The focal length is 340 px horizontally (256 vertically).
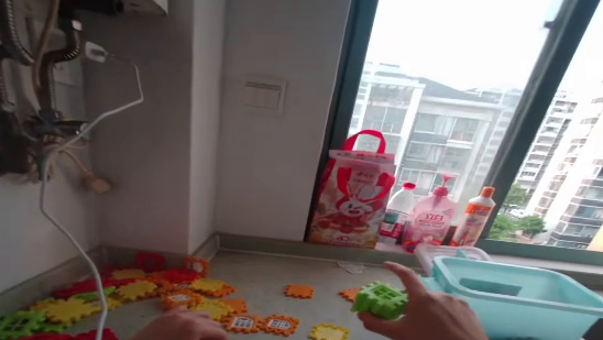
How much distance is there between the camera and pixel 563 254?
0.983m

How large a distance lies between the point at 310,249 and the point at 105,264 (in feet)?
1.436

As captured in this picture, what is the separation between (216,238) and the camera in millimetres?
783

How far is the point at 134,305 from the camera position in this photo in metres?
0.480

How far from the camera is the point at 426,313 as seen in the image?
0.303 m

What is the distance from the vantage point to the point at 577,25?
2.638 feet

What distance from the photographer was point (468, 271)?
0.593 meters

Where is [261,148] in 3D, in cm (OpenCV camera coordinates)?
(-8.3, -5.2, 75.3)

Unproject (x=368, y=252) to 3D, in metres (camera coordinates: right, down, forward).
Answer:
(0.164, 0.260, 0.788)

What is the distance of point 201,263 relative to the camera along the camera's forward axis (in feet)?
2.027

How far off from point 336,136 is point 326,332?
1.932ft

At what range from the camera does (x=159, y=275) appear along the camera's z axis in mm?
580

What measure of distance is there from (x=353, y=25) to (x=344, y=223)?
537 millimetres

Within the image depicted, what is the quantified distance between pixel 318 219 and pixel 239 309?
35.3 cm

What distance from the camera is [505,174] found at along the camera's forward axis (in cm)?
85.2

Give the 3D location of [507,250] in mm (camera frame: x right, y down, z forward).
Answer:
(624, 315, 974)
